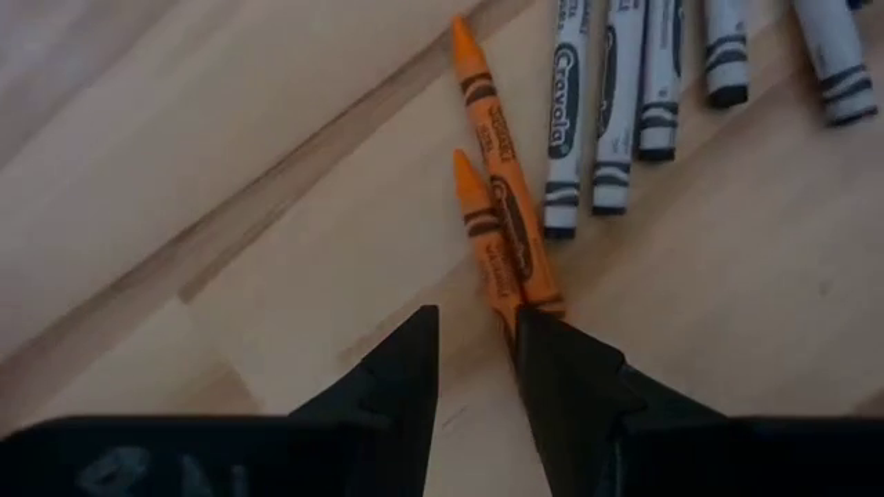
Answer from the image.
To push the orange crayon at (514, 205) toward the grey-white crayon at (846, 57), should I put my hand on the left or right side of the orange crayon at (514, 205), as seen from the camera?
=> left
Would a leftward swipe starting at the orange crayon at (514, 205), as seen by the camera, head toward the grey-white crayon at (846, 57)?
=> no
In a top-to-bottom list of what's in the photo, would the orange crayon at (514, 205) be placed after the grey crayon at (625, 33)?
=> yes
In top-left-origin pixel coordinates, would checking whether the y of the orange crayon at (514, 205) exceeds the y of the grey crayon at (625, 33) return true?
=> yes
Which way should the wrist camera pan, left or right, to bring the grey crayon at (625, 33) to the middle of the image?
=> right
